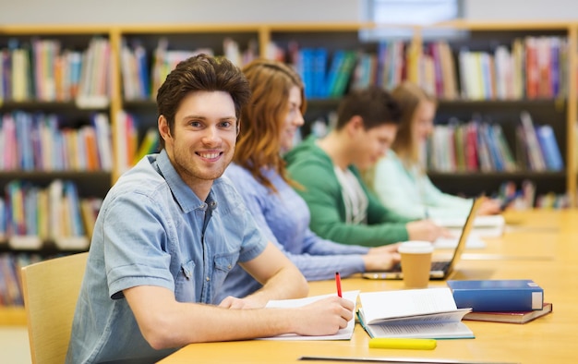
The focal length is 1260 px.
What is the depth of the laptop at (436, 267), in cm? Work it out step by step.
Edges: (363, 277), (483, 197)
Physical span ≈ 38.6 cm
Apparent span = √((483 - 363)² + (277 - 197)²) = 144 px
Distance = focal length · physical span / apparent span = 1260 · 38.6 / 144 = 337.8 cm
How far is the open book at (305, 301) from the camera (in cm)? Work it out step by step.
Edges: (266, 305), (356, 305)
Physical span ≈ 20.6 cm
Apparent span = 356 - 266 = 90 px
Distance = focal length · physical span / apparent span = 1260 · 20.6 / 90 = 288.4 cm
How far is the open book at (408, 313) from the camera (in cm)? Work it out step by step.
Edges: (358, 311), (471, 311)
Physical span ≈ 24.4 cm
Apparent span = 471 - 358 = 113 px
Distance = focal length · physical span / apparent span = 1260 · 24.4 / 113 = 272.1 cm
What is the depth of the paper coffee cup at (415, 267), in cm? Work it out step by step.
Edges: (415, 240), (415, 288)
Physical span ≈ 12.0 cm
Apparent span = 288 - 240 = 48 px
Distance = focal length · physical span / apparent span = 1260 · 12.0 / 48 = 315.0 cm
